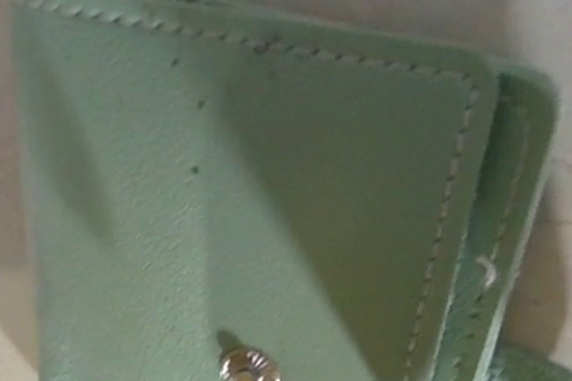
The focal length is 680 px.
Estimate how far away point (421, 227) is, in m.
0.09
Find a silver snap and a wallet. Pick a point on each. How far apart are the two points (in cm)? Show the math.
Silver snap: at (248, 368), depth ~ 10.3 cm
Wallet: at (282, 205), depth ~ 9.0 cm
Gap across the image ~ 2.6 cm
Depth gap = 10.3 - 9.0 = 1.3 cm
Total distance = sqrt(gap across the image**2 + depth gap**2) = sqrt(2.6**2 + 1.3**2) = 2.9 cm
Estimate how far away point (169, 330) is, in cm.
10.5
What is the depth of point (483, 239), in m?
0.09
